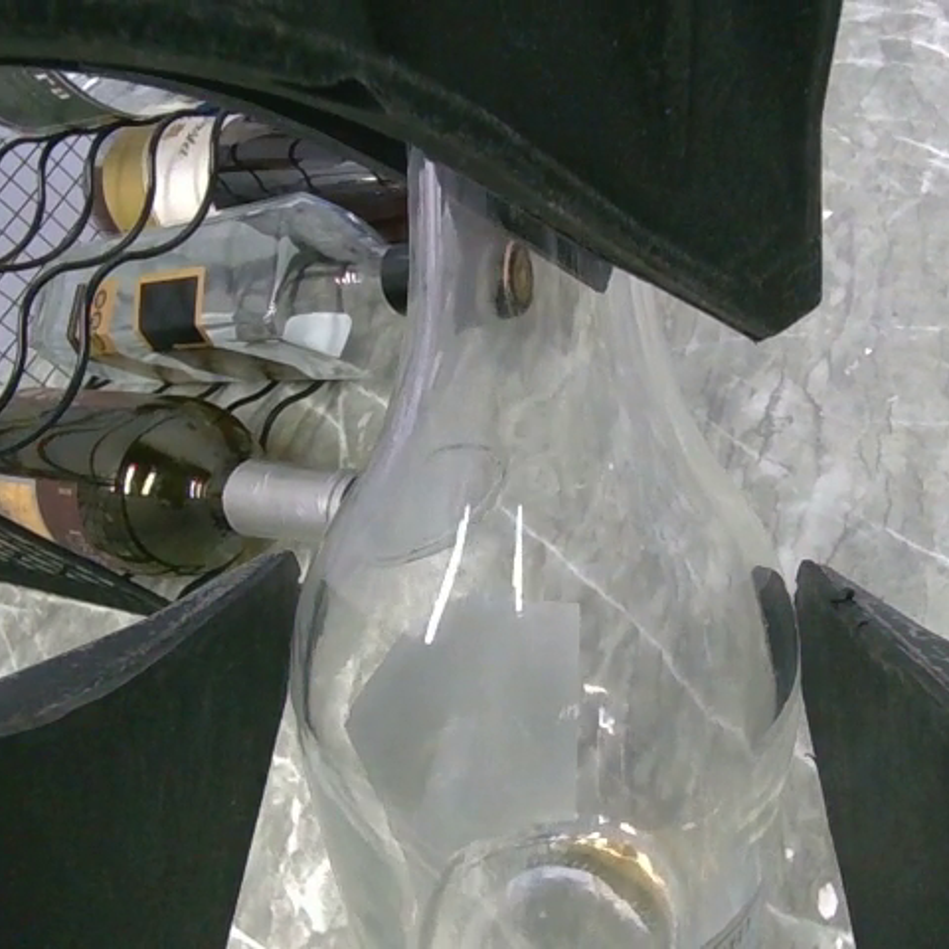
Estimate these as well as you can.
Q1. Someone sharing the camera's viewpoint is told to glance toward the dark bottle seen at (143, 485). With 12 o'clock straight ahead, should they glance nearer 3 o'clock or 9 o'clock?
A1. 9 o'clock.

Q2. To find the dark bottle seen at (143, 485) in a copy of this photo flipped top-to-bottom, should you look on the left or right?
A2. Left.

